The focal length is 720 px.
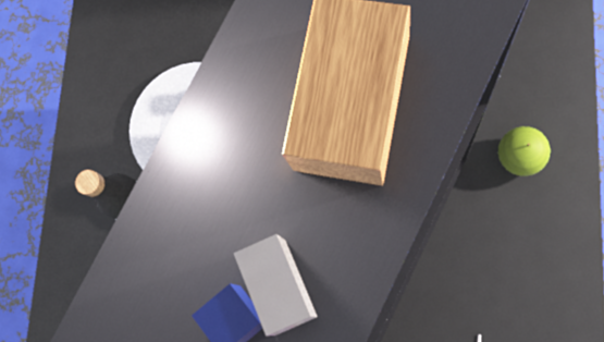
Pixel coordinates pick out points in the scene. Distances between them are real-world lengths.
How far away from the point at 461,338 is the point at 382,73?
655 mm

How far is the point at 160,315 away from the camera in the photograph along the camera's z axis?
18.98 inches

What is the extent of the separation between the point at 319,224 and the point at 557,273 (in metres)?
0.64

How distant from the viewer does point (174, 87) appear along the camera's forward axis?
112.9 centimetres

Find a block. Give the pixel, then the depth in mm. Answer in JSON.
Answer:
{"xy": [274, 285], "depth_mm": 441}

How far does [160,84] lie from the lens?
3.707 ft

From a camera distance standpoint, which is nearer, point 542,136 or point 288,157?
point 288,157

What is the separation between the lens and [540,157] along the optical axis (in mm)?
982

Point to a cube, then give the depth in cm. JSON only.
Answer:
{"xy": [229, 319], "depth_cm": 44.4}

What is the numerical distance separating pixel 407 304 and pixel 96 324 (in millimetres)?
615

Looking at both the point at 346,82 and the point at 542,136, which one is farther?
the point at 542,136

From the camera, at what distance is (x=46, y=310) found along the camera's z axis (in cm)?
109.3

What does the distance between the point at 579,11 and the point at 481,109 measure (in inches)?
16.68

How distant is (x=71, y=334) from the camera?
488 millimetres

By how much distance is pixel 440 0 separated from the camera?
0.50m

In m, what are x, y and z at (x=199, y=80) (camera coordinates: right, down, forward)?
(-0.073, -0.065, 0.513)

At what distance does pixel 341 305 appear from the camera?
1.534 feet

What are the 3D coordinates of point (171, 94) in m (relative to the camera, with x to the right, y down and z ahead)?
(-0.206, -0.121, 1.130)
